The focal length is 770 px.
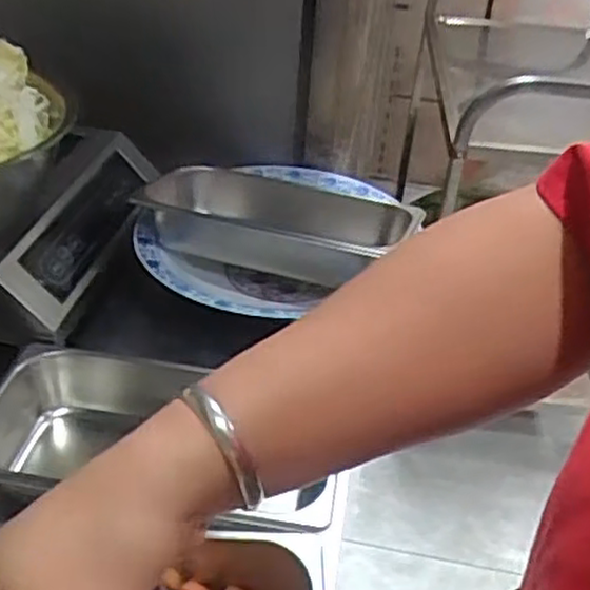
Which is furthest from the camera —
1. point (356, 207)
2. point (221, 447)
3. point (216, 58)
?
point (216, 58)

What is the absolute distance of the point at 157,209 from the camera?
0.877 metres

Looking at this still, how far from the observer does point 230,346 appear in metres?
0.885

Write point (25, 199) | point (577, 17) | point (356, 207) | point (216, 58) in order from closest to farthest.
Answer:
point (25, 199)
point (356, 207)
point (216, 58)
point (577, 17)

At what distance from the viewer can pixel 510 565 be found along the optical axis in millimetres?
1636

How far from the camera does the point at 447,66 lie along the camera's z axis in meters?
2.022

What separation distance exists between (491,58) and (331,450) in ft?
6.637

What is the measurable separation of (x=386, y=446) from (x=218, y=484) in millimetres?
78

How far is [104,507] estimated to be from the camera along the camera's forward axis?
279 millimetres

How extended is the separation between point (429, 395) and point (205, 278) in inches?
24.22

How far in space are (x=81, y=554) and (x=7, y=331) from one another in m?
0.544

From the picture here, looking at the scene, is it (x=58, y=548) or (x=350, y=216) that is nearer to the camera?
(x=58, y=548)

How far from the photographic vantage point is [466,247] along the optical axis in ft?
1.117

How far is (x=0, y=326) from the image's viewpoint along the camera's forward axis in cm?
76.8

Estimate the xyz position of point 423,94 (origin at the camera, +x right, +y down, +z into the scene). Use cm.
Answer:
(46.4, -72.6, 280.8)

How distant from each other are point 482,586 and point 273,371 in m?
1.405

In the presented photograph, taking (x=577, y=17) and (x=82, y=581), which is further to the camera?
(x=577, y=17)

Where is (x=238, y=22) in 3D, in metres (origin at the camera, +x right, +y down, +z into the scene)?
(-0.070, -0.339, 0.970)

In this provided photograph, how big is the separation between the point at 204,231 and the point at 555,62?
162.5 cm

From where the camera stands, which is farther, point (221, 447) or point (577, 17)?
point (577, 17)

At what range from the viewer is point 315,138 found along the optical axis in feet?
4.548

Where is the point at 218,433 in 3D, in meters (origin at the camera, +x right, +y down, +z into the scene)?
(-0.030, 0.054, 0.296)

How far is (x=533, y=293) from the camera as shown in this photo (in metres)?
0.326
